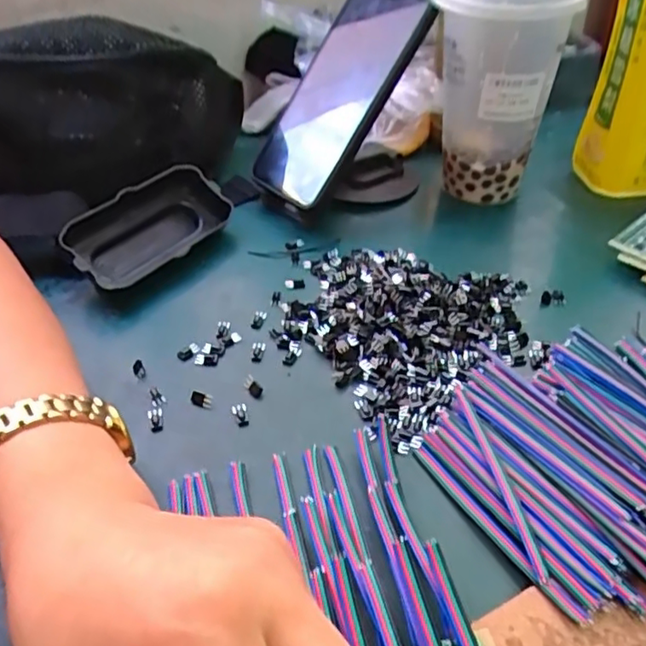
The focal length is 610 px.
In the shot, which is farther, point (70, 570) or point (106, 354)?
point (106, 354)

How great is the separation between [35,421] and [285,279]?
0.620ft

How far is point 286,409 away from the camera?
0.995ft

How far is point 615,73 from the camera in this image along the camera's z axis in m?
0.41

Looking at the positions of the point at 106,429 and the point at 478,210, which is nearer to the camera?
the point at 106,429

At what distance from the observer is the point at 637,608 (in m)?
0.22

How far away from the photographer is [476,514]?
0.25 metres

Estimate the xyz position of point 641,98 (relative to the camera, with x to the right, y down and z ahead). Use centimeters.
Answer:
(20.9, -14.7, 40.0)

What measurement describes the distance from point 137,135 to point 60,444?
0.28m

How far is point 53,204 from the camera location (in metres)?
0.39

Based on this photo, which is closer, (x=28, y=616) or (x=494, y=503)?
(x=28, y=616)

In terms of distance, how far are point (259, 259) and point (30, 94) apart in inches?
7.40

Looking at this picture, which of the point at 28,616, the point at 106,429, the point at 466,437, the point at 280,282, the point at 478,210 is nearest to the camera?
the point at 28,616

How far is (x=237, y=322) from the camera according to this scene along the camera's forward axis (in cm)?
35.0

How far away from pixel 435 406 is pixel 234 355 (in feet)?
0.37

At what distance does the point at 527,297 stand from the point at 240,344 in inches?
6.79

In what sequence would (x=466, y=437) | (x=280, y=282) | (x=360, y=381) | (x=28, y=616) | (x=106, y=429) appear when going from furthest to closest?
(x=280, y=282) → (x=360, y=381) → (x=466, y=437) → (x=106, y=429) → (x=28, y=616)

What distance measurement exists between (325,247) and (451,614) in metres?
0.24

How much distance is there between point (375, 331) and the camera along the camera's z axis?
13.01 inches

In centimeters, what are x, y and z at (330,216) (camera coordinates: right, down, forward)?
(0.5, -7.5, 42.8)

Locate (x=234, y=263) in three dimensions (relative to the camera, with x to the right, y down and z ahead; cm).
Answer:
(-5.8, -3.9, 40.2)

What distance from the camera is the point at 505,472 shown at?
0.863 feet

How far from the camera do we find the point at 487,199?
0.44 m
